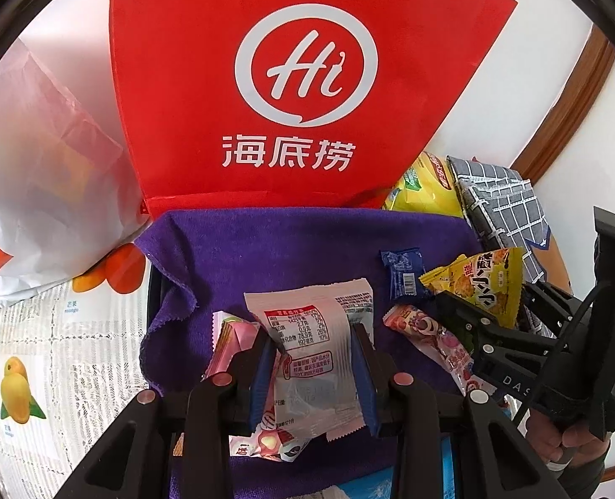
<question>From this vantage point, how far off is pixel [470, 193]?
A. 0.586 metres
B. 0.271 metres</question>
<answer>B</answer>
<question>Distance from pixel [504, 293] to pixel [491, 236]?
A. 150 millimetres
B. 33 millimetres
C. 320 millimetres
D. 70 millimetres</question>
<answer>A</answer>
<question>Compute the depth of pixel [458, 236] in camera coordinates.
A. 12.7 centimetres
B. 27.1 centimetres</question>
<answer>B</answer>
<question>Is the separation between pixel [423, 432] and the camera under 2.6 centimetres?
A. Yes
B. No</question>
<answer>B</answer>
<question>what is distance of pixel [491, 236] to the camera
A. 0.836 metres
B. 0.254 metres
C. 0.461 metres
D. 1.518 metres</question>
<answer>B</answer>
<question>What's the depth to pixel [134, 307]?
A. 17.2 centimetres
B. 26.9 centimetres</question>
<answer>A</answer>
